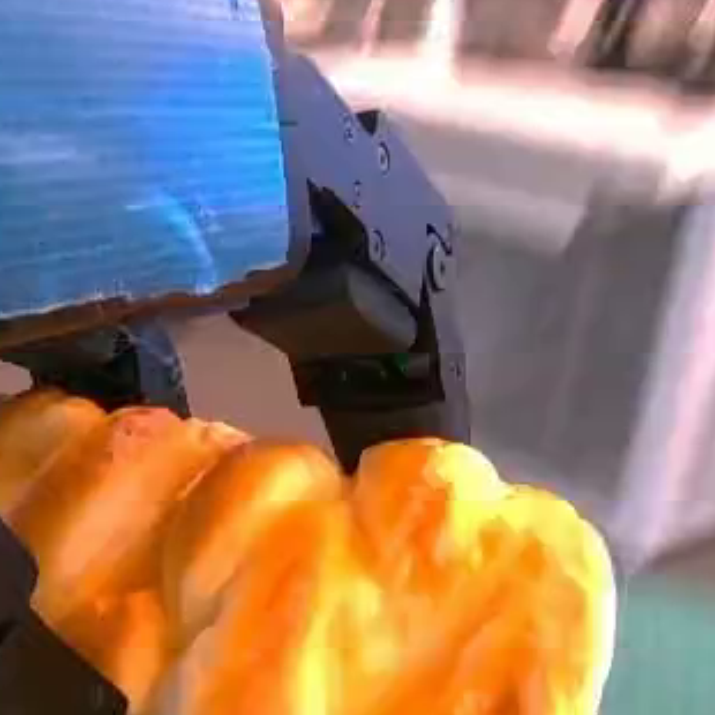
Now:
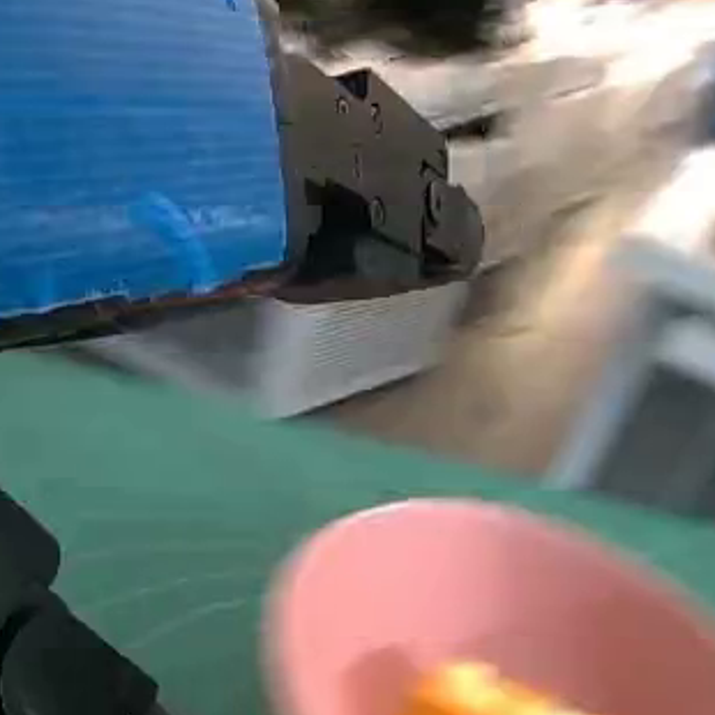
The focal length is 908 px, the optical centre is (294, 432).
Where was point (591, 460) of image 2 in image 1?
out of view
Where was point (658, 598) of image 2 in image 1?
out of view
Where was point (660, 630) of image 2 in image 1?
out of view
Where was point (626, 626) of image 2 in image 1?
out of view
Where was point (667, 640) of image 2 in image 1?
out of view
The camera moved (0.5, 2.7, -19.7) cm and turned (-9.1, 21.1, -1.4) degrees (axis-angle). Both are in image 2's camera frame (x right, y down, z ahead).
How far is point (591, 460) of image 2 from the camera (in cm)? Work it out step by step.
Match in image 1: out of view, so can't triangulate
Depth by eye ≈ 134.3 cm
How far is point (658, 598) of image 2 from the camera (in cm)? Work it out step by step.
Match in image 1: out of view, so can't triangulate
Depth by eye ≈ 38.3 cm
